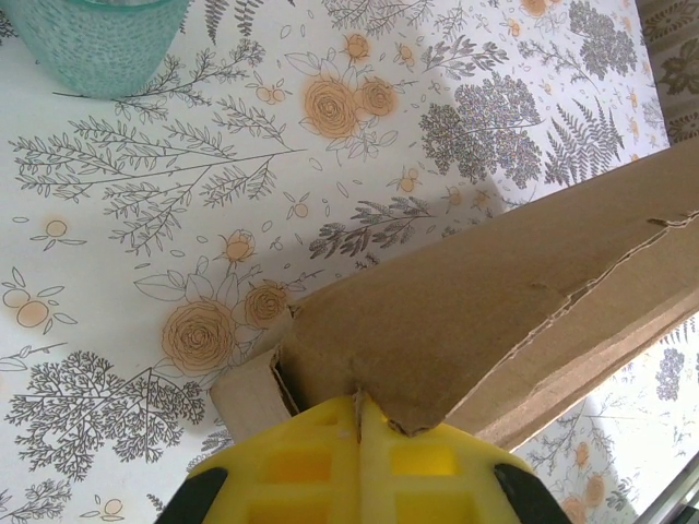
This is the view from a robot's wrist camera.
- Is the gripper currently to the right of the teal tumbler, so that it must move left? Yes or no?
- yes
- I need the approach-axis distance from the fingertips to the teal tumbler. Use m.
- 0.114 m
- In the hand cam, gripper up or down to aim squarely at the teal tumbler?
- up
